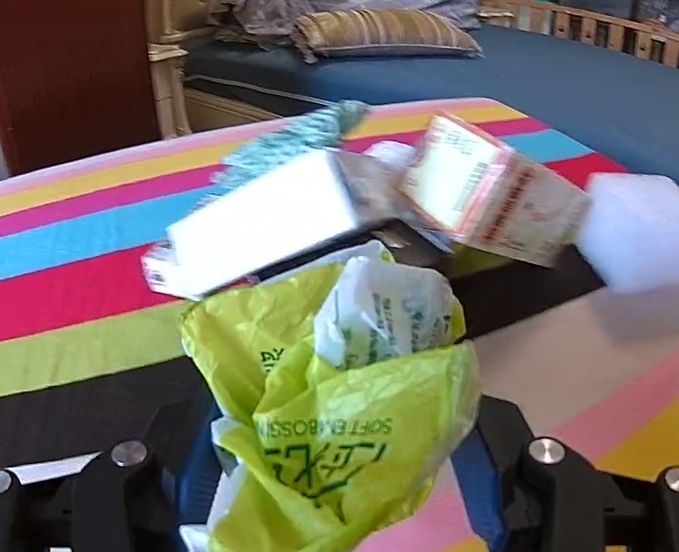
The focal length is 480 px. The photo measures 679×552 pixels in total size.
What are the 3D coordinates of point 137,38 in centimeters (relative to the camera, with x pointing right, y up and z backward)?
(-32.1, 37.0, -63.6)

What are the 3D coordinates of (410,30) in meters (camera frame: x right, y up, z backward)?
(0.216, 0.741, -1.298)

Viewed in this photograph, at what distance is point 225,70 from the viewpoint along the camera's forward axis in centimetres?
157.0

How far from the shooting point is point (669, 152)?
0.772m

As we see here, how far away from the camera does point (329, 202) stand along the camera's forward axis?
0.186 meters

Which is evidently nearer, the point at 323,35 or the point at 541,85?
the point at 541,85

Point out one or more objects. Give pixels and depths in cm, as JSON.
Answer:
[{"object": "yellow-green bag", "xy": [334, 432], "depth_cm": 8.1}, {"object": "foam block", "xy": [644, 232], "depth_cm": 22.4}]

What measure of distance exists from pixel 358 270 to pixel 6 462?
0.186 m

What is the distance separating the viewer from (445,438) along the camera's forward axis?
0.262ft

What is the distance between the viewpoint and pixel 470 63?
4.201ft

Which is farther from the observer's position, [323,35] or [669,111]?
[323,35]

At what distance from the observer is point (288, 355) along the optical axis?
95 mm

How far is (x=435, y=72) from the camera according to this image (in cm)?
117.6

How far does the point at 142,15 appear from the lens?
0.623 meters

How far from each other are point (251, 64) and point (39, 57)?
1002 millimetres

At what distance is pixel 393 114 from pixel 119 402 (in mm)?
409

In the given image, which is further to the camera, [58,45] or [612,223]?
[58,45]

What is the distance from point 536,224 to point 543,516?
0.651 feet
